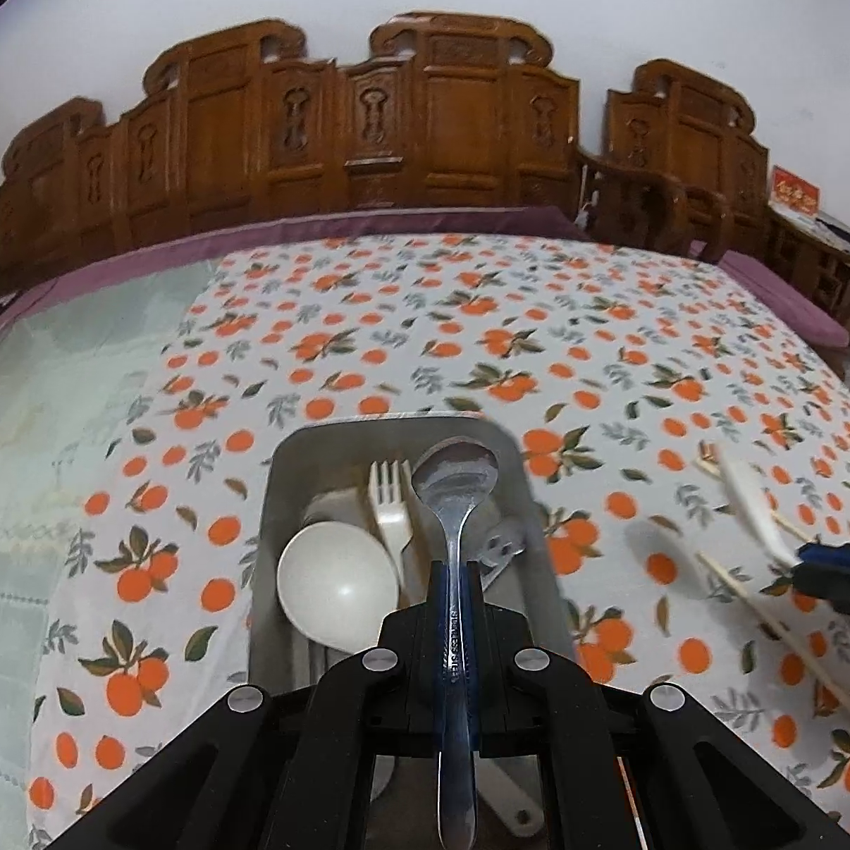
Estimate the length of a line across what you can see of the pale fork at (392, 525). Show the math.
True size ≈ 6.6 cm
Edges: (380, 462), (404, 582)
Size in the image = √((404 − 380)² + (582 − 462)²) = 122 px
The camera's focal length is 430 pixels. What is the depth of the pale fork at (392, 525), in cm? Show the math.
Distance = focal length × true size / size in the image = 430 × 6.6 / 122 = 23.3 cm
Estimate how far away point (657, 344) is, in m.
0.406
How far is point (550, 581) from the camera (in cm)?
17.2
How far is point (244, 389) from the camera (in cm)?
31.7
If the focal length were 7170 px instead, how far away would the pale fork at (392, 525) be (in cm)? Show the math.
Distance = focal length × true size / size in the image = 7170 × 6.6 / 122 = 387.9 cm
